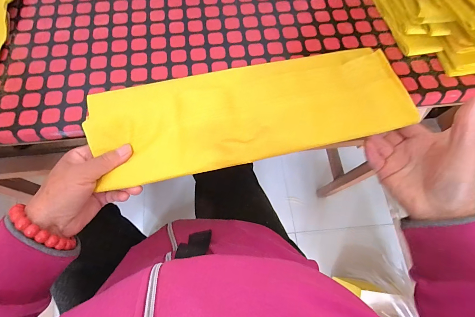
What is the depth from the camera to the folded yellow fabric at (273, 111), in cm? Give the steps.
Opposite edges: (89, 147), (404, 85)
Real span across the line of sight ≈ 36.7 cm
Apparent span = sqrt((404 - 89)^2 + (147 - 85)^2) = 321 px
Focal length ≈ 250 px
Depth = focal length * real span / apparent span = 250 * 36.7 / 321 = 28.6 cm
